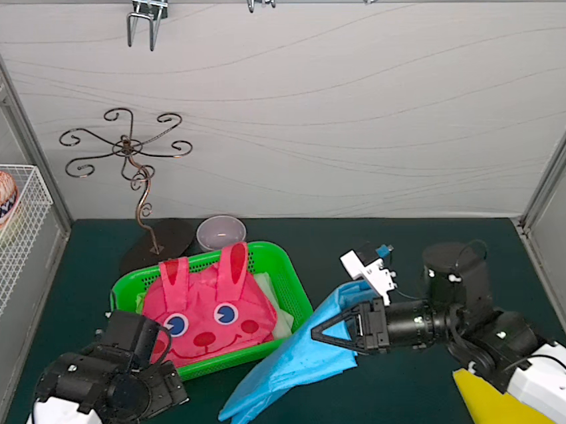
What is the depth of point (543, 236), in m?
1.234
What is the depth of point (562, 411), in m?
0.495
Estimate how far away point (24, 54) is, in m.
0.924
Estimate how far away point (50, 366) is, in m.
0.539
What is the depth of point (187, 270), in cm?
102.1
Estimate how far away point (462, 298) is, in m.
0.551
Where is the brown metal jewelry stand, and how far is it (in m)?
(130, 151), 0.923 m
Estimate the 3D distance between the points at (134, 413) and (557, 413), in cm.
49.9
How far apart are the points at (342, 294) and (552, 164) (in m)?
0.748
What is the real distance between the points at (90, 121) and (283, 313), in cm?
55.4
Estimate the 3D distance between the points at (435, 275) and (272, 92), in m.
0.594
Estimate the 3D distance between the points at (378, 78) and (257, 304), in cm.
51.9
